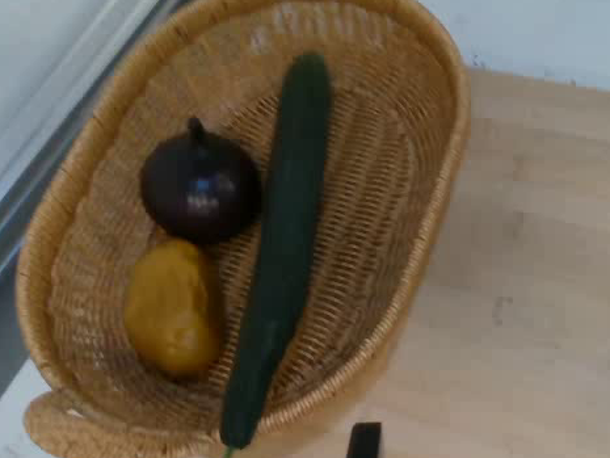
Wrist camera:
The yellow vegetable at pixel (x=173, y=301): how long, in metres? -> About 0.091 m.
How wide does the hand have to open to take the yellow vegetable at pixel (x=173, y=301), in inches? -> Best guess: 2.4 in.
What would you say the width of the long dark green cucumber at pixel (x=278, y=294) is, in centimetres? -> Close to 3.4 cm.
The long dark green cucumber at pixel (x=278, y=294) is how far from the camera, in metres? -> It's 0.485 m away.
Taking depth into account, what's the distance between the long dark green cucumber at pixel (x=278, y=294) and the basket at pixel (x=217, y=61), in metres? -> That's roughly 0.240 m.
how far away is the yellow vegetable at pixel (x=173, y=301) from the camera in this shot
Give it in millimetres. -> Around 513 mm.
